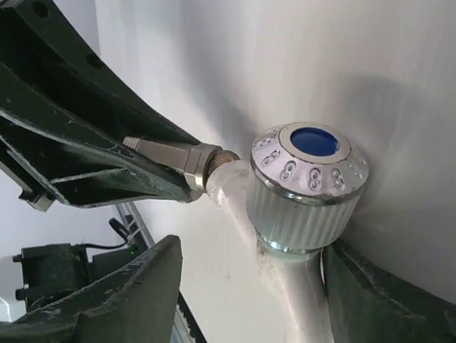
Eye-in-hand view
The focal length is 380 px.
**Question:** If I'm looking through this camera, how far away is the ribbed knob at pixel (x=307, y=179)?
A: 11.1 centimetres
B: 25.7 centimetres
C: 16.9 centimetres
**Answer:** A

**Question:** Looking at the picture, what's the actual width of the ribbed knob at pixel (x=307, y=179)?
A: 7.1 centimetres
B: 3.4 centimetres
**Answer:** B

